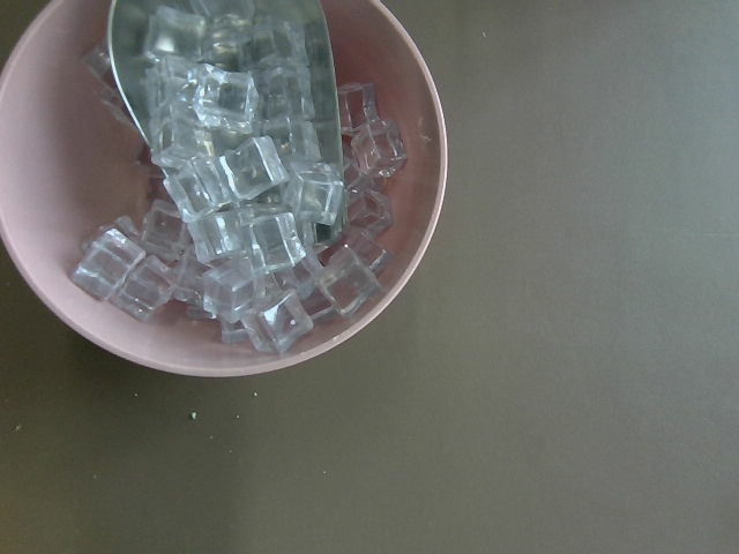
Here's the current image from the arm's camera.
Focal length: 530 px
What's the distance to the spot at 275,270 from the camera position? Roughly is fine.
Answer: About 0.24 metres.
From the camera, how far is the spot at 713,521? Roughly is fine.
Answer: It's about 0.34 metres away.
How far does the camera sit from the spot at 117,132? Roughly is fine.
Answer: Somewhere near 0.29 metres.
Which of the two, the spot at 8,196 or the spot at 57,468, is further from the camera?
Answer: It's the spot at 57,468.
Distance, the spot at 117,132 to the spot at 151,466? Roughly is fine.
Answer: Roughly 0.19 metres.
